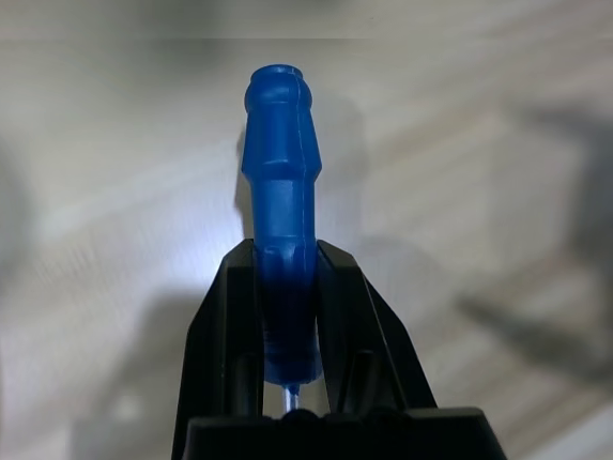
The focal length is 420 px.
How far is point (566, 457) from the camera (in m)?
0.142
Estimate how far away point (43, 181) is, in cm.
13.6
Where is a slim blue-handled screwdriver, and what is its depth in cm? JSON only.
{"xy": [281, 187], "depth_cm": 11.4}
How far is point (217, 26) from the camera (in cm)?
15.0
